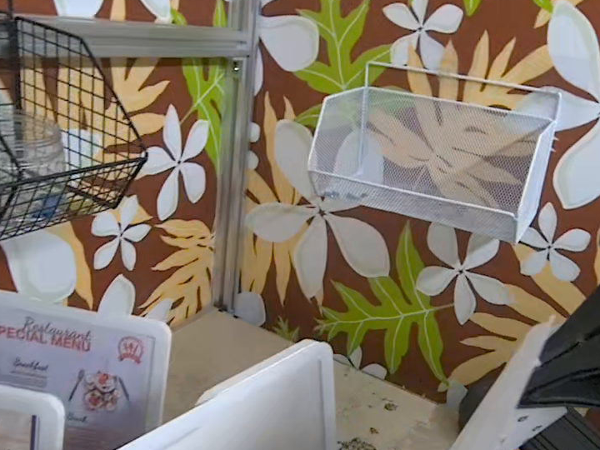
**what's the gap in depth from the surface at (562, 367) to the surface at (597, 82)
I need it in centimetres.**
40.6 centimeters

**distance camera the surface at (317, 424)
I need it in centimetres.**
32.9 centimeters

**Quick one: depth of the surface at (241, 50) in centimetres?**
84.5 centimeters

